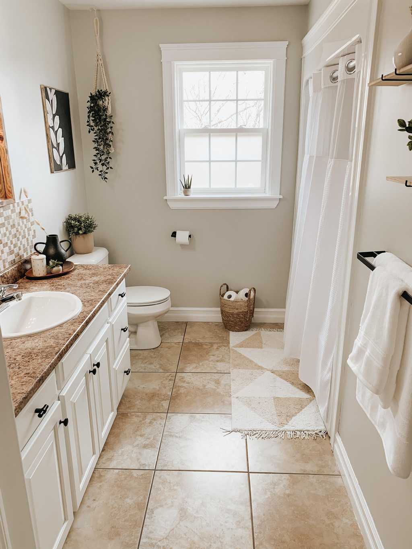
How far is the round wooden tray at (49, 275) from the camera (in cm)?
253.5
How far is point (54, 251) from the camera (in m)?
2.576
